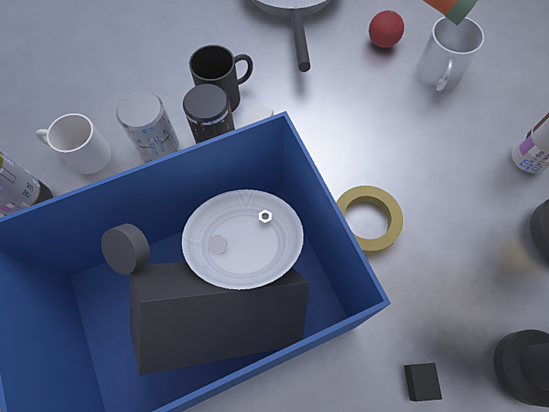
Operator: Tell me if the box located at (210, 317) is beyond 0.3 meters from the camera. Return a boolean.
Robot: True
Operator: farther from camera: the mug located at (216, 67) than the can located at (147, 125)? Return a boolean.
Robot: True
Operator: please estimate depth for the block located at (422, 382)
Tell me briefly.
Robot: Around 0.558 meters.
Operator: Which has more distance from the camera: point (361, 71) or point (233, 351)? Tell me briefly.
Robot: Probably point (361, 71).
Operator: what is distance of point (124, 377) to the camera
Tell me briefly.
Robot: Around 0.594 meters.
